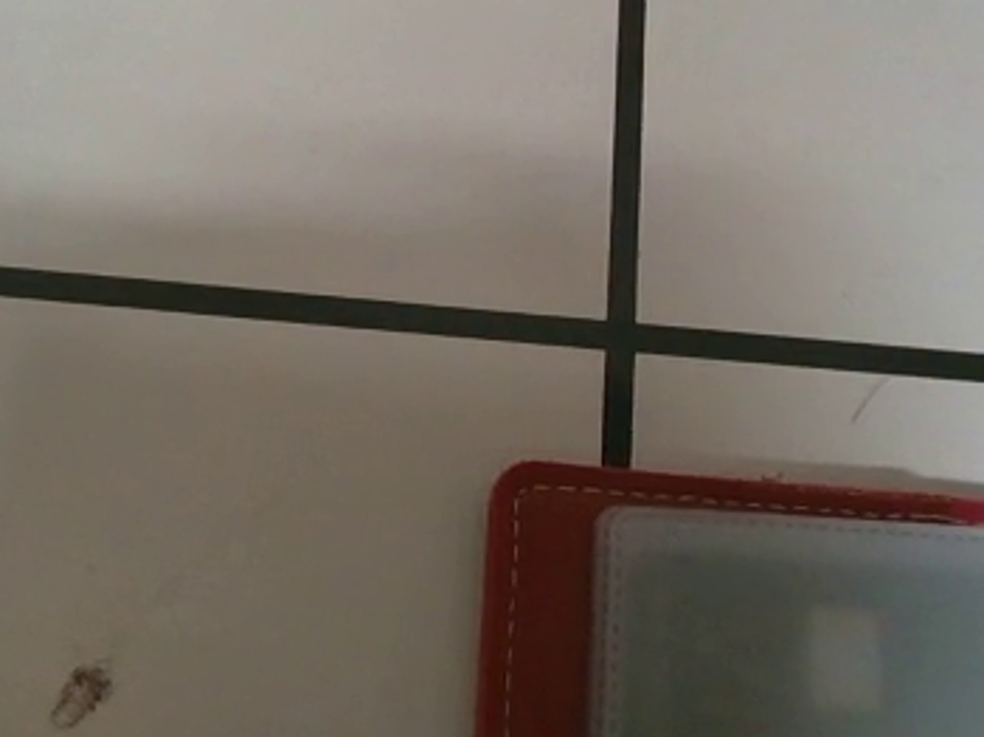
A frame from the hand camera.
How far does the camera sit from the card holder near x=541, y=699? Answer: 0.134 metres
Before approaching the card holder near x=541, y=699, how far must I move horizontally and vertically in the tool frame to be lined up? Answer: 0.008 metres to the right / 0.035 metres down
